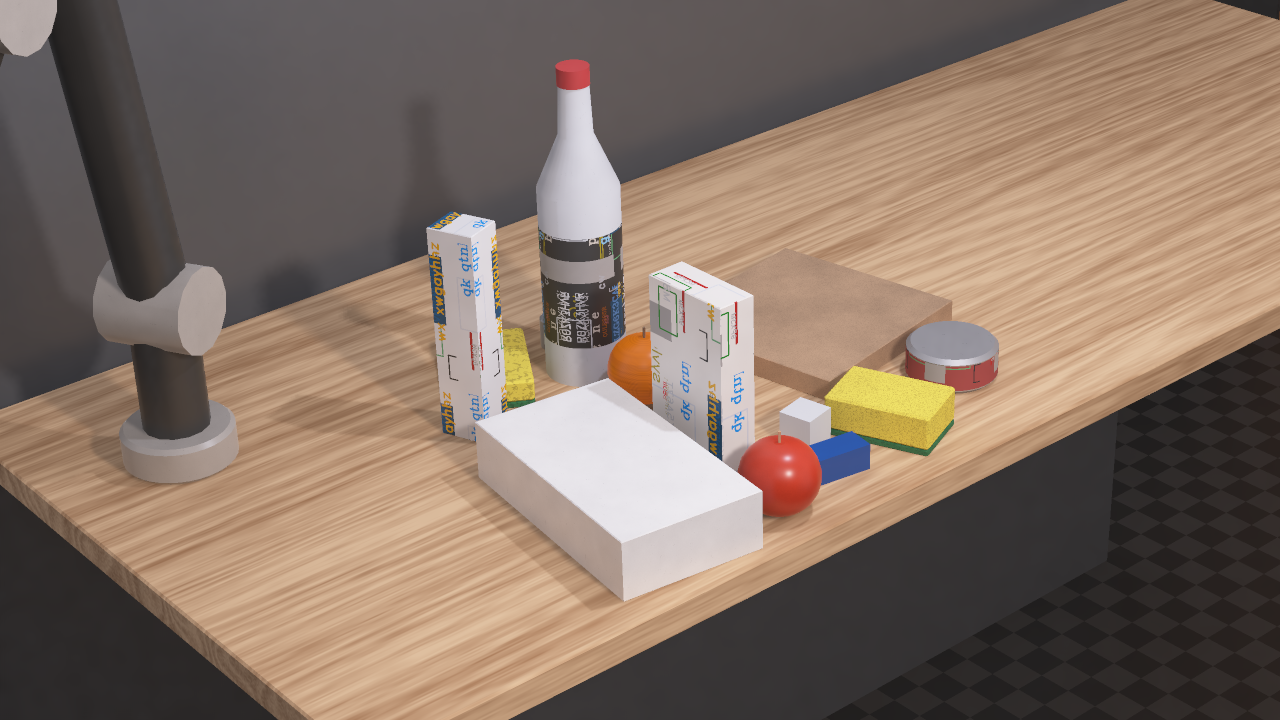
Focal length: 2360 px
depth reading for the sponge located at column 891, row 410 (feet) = 6.7
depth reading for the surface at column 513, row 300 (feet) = 7.7
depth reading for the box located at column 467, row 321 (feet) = 6.7
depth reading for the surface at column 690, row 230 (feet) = 8.1
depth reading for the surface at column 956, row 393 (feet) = 7.0
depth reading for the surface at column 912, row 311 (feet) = 7.4
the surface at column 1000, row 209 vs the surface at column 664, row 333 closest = surface at column 664, row 333
